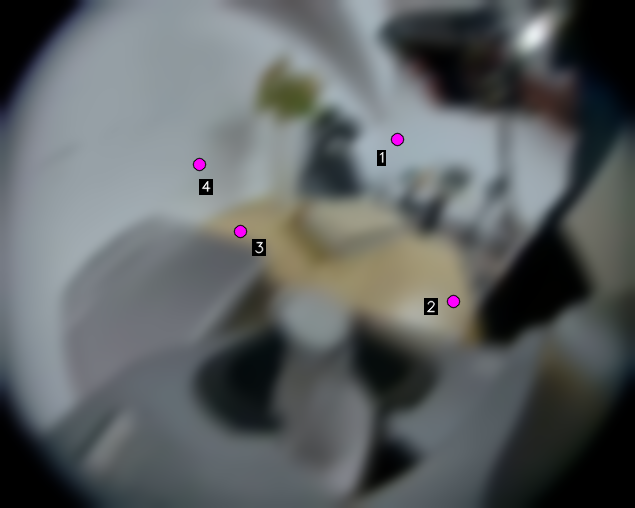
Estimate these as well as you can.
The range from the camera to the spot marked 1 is 96.6in.
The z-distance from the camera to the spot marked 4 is 10.5in.
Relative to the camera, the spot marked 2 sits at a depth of 8.2in.
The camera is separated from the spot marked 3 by 12.3in.
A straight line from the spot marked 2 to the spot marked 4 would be 23.7in long.
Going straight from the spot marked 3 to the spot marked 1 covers 142.6in.
